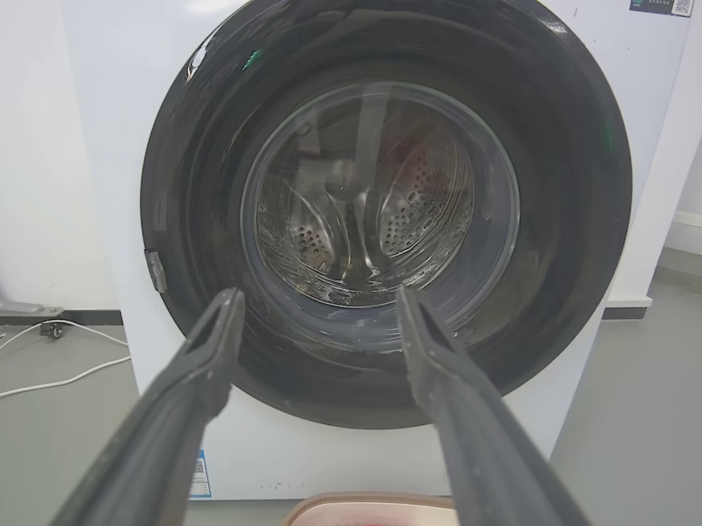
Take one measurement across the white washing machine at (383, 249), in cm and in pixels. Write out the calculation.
Physical span ≈ 54.7 cm
Opposite edges: (109, 249), (620, 249)
Span in the image = 620 - 109 = 511 px
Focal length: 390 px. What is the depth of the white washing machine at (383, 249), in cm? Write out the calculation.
Distance from the camera = focal length * physical span / span in the image = 390 * 54.7 / 511 = 41.7 cm
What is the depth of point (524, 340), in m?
0.446
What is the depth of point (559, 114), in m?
0.350
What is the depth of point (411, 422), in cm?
49.3
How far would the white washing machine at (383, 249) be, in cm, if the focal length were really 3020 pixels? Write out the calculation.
Distance from the camera = focal length * physical span / span in the image = 3020 * 54.7 / 511 = 323.3 cm
